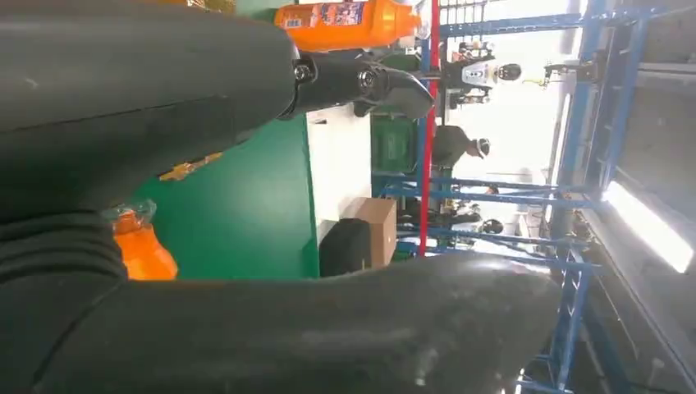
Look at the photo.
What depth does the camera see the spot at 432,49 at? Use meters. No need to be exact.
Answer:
2.13 m
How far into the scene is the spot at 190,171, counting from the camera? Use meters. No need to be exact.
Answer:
0.49 m
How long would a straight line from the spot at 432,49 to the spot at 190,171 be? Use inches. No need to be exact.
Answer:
78 in
